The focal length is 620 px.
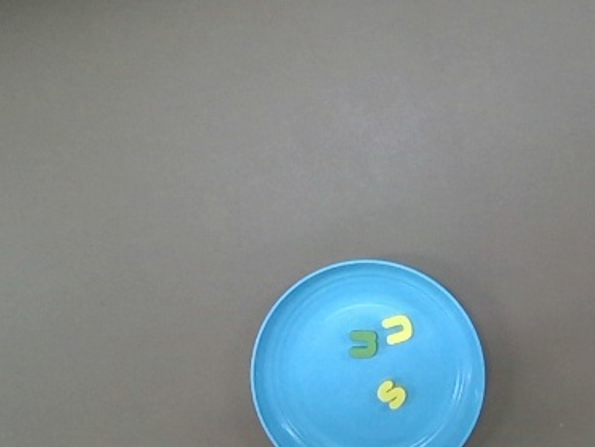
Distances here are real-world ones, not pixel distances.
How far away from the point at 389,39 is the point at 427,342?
0.26 meters

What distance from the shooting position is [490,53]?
524mm

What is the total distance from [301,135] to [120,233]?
185mm

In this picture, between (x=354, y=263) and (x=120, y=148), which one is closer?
(x=354, y=263)

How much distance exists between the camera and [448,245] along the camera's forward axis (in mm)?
528

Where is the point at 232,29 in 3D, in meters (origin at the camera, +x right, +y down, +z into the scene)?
(-0.055, -0.170, 0.564)

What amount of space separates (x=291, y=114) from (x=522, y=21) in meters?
0.21

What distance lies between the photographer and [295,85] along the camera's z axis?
1.815 ft

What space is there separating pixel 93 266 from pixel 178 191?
0.10 m

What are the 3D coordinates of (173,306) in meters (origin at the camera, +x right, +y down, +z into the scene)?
(-0.109, 0.075, 0.569)

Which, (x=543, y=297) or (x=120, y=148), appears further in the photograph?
(x=120, y=148)

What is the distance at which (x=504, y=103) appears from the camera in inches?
20.54

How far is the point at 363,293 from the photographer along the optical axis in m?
0.53

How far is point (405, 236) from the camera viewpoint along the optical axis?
534mm

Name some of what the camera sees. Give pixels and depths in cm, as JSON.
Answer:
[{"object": "blue plate", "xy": [319, 417], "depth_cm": 53.7}]

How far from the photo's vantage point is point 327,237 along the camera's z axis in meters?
0.55

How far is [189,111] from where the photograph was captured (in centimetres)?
56.9
